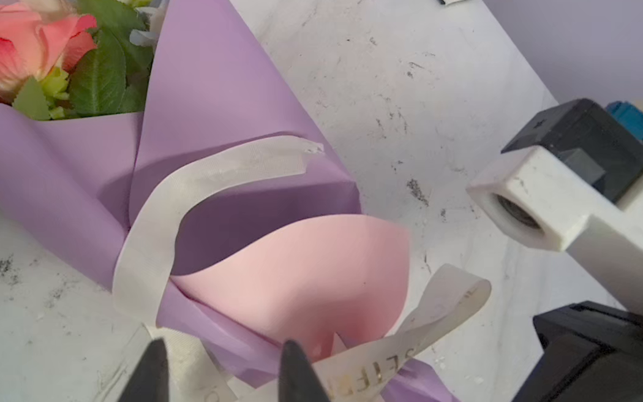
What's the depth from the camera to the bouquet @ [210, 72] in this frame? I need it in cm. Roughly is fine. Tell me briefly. Somewhere near 23 centimetres.
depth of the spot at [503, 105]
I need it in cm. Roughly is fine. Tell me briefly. The spot at [503, 105] sits about 58 centimetres away.
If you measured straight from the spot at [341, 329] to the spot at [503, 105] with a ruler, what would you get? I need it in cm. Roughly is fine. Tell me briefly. About 44 centimetres apart.
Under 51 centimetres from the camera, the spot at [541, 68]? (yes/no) no
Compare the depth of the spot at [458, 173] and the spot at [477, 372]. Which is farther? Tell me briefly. I'd go with the spot at [458, 173].
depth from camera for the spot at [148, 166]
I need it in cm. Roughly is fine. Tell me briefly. The camera is 24 centimetres from the spot at [148, 166].
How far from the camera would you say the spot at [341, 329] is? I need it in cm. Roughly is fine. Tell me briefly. Roughly 24 centimetres.
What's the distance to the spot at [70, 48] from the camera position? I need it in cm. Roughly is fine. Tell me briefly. Roughly 22 centimetres.
